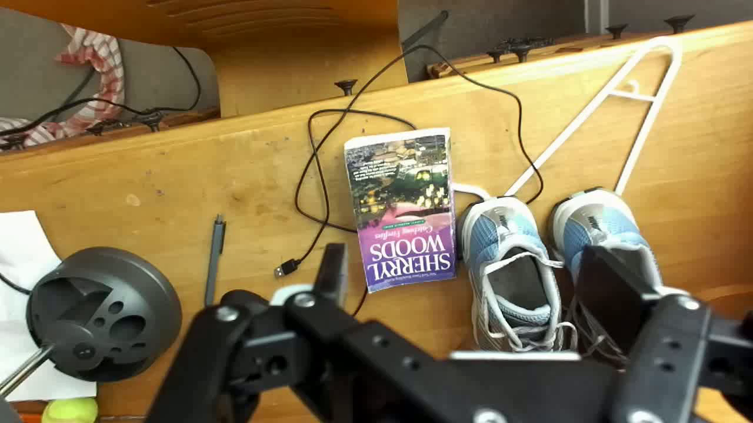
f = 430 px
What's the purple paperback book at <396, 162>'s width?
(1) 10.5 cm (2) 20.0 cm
(1)
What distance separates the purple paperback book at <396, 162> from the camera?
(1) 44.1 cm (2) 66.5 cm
(1)
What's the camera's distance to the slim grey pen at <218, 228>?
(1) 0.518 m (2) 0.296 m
(1)
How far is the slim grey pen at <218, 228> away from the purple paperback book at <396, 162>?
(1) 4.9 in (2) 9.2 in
(2)
